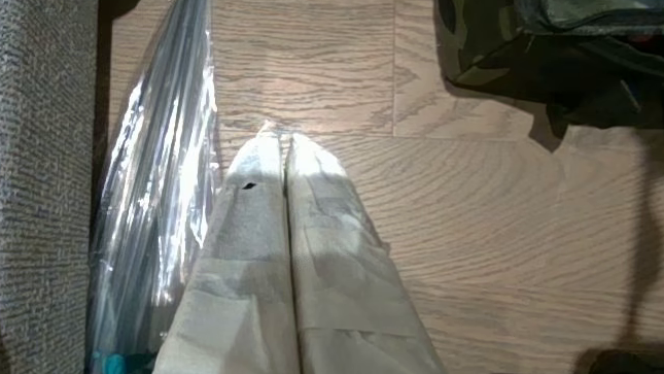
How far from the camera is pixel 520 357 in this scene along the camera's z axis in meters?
0.641

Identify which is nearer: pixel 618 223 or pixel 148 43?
pixel 148 43

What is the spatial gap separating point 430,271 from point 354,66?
0.202 m

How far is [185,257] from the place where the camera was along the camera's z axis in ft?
1.800

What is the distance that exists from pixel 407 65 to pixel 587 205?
20.9 cm

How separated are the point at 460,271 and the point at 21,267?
42.1 centimetres

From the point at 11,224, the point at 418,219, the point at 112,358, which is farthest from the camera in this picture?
the point at 418,219

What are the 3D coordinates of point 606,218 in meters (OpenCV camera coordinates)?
(0.247, 0.030, 0.661)

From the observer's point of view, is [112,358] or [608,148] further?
[608,148]

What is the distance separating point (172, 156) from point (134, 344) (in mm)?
168

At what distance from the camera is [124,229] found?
0.543 m

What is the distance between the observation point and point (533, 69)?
0.566 metres

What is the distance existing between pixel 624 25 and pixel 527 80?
0.119 metres

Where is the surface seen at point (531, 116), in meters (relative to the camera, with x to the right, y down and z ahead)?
(0.181, -0.065, 0.659)

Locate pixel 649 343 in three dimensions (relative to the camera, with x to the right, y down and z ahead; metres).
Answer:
(0.283, 0.143, 0.660)

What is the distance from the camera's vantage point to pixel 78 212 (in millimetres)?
436

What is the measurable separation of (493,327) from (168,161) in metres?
0.331

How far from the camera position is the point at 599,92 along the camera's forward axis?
0.560 meters

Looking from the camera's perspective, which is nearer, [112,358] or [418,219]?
[112,358]

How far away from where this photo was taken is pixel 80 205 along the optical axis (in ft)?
1.451

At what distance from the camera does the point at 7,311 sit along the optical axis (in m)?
0.297

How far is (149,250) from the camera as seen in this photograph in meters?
0.537

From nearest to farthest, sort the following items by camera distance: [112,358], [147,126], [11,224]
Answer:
[11,224] → [112,358] → [147,126]
